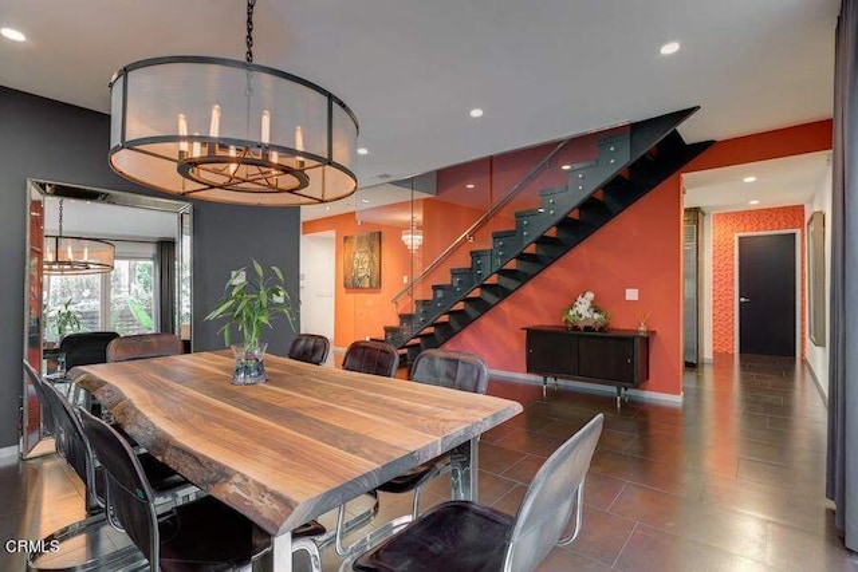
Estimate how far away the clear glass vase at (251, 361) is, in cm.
206.4
